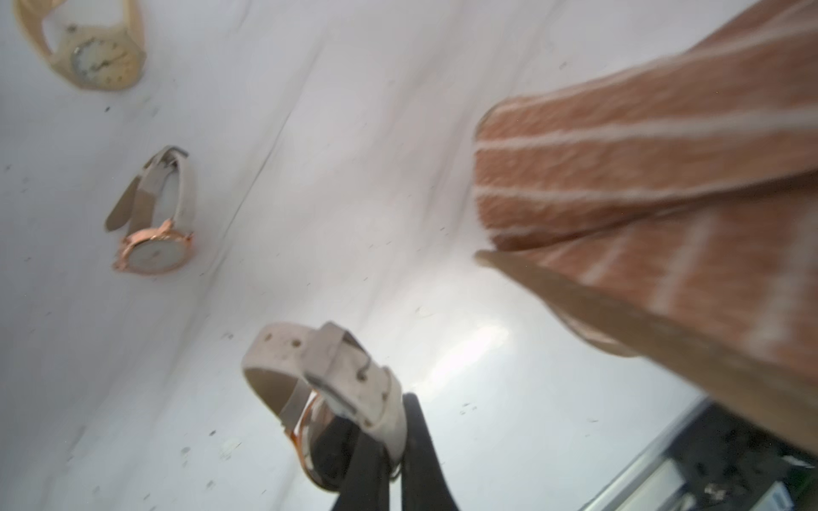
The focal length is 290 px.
What's the camera's distance to the watch at pixel (154, 249)?
Answer: 15.4 cm
Could you tell me how long the watch at pixel (154, 249) is in the real world?
Answer: 6.1 cm
